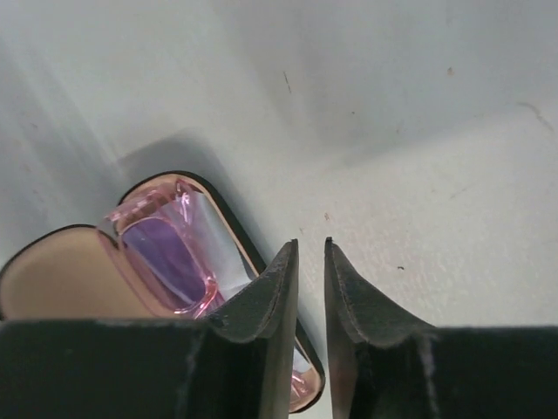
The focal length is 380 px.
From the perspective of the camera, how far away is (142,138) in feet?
0.667

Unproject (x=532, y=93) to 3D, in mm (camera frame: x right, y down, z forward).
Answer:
(101, -46, 140)

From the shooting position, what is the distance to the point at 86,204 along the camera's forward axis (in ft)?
0.765

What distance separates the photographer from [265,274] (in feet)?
0.352

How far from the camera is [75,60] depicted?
0.197 metres

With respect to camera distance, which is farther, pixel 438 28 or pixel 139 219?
pixel 139 219

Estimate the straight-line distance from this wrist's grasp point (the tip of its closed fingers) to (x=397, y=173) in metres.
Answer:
0.057

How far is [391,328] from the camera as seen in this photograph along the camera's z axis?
69 millimetres

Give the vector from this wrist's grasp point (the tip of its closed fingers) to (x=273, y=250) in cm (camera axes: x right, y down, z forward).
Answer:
(-1.5, 0.6, 5.8)

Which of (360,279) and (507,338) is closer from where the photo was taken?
(507,338)

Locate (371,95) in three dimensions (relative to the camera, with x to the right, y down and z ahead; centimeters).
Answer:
(4.1, -4.9, 16.0)

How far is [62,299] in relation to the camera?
0.215 meters

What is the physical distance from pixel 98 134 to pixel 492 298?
0.731 ft

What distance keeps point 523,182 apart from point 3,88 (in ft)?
0.880

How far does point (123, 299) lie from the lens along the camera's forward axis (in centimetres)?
21.3

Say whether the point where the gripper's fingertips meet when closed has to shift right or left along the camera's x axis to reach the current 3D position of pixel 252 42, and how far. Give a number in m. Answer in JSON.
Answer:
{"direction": "left", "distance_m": 0.024}

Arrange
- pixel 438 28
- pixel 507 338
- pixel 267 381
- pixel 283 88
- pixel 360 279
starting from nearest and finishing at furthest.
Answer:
pixel 507 338
pixel 267 381
pixel 360 279
pixel 438 28
pixel 283 88

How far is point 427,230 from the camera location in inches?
6.91

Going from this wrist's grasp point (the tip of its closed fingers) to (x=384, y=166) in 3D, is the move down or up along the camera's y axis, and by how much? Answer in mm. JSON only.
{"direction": "up", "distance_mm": 37}

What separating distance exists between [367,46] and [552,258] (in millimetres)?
128

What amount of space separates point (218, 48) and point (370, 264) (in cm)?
12.7

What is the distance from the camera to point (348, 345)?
0.060 meters

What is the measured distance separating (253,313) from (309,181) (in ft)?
0.366

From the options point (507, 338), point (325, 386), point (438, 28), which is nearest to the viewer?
point (507, 338)

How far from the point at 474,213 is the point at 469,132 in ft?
0.125

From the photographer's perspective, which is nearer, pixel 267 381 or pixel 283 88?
pixel 267 381

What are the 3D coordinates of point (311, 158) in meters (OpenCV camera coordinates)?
(0.016, -0.024, 0.179)
